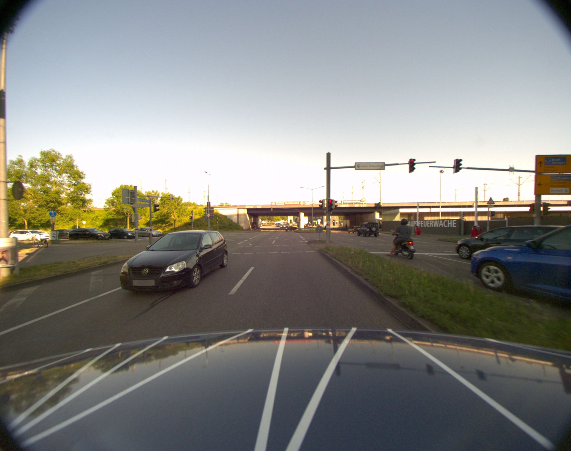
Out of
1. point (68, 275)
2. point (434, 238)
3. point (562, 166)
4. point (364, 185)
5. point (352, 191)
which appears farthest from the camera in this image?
point (352, 191)

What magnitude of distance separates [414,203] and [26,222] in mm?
92611

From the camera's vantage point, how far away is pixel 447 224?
2998cm

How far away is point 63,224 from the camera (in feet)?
176

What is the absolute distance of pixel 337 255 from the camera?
8.79 metres

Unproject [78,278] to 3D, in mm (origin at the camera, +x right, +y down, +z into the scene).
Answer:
(-7257, 1775, 6998)

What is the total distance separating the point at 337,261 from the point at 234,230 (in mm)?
43750

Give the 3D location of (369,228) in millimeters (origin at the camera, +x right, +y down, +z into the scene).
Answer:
(10950, 77, 26535)

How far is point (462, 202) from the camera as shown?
4949 centimetres

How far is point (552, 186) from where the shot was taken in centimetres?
1301

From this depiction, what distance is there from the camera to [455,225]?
28.6 m

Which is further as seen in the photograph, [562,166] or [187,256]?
[562,166]

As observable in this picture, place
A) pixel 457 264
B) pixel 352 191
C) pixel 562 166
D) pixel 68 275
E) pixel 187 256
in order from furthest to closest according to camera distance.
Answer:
pixel 352 191 → pixel 562 166 → pixel 457 264 → pixel 68 275 → pixel 187 256

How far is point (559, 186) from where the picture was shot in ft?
42.6

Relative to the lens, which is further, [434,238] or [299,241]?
[434,238]

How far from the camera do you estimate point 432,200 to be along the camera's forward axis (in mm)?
50315

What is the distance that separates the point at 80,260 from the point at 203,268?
30.5ft

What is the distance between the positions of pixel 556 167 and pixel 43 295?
25.7 meters

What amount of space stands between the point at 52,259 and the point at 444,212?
56.4 metres

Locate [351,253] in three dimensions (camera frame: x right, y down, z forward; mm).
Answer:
(2952, 1184, 9119)

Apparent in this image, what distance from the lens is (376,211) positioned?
53.5 meters

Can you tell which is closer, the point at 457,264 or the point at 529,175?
the point at 457,264

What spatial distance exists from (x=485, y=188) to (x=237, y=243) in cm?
8644
